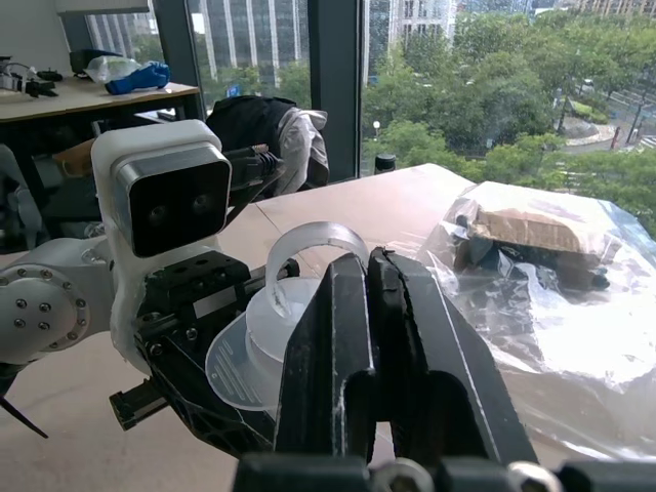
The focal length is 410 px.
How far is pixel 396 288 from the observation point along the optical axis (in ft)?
0.25

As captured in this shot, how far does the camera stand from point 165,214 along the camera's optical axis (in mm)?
152

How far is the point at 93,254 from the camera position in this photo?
226 millimetres

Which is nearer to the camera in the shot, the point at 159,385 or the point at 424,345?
the point at 424,345

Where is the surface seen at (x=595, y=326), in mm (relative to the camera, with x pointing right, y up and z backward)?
(216, -63, -319)

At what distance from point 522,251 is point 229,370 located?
1.137 ft

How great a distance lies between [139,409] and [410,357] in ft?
0.42

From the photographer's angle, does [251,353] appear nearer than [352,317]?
No

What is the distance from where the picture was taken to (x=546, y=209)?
400 mm

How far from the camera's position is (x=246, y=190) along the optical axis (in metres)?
0.19

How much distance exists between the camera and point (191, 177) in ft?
0.49

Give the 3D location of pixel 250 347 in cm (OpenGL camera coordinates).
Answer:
(-2.1, -2.9, -11.7)

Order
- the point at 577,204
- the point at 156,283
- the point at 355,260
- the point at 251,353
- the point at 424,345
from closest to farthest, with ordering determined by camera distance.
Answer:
the point at 424,345, the point at 355,260, the point at 251,353, the point at 156,283, the point at 577,204

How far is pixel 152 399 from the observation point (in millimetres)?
155

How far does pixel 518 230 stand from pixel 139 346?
35.6 cm

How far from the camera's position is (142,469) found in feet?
0.93

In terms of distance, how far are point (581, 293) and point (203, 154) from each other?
1.102ft

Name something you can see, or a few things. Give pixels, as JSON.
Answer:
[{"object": "ring", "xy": [308, 251]}]
